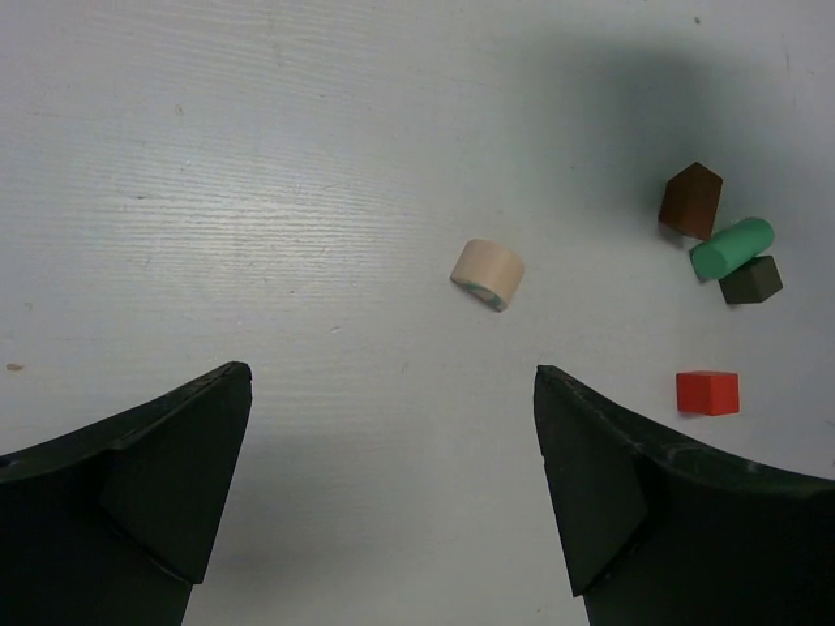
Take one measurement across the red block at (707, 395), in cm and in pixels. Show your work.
Actual size ≈ 3.1 cm
Edges: (707, 372), (707, 415)
Size in the image = 415 − 372 = 43 px
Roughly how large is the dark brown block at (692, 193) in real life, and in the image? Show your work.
Actual size ≈ 5.3 cm
Edges: (682, 234), (700, 164)
Size in the image = √((700 − 682)² + (234 − 164)²) = 72 px
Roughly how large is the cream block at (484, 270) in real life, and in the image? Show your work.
Actual size ≈ 4.0 cm
Edges: (460, 258), (517, 287)
Size in the image = √((517 − 460)² + (287 − 258)²) = 64 px
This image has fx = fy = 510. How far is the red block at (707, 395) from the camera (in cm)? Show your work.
Depth = focal length × actual size ÷ size in the image = 510 × 3.1 ÷ 43 = 36.8 cm
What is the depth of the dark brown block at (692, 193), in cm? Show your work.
Depth = focal length × actual size ÷ size in the image = 510 × 5.3 ÷ 72 = 37.5 cm
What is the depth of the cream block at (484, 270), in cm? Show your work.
Depth = focal length × actual size ÷ size in the image = 510 × 4.0 ÷ 64 = 31.9 cm
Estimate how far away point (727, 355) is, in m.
0.415
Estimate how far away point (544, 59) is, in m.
0.358
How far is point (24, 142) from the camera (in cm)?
24.6
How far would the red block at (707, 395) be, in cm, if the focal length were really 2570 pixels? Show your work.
Depth = focal length × actual size ÷ size in the image = 2570 × 3.1 ÷ 43 = 185.3 cm
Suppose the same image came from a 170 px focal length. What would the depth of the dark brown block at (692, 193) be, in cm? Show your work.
Depth = focal length × actual size ÷ size in the image = 170 × 5.3 ÷ 72 = 12.5 cm
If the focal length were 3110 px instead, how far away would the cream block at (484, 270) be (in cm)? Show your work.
Depth = focal length × actual size ÷ size in the image = 3110 × 4.0 ÷ 64 = 194.4 cm
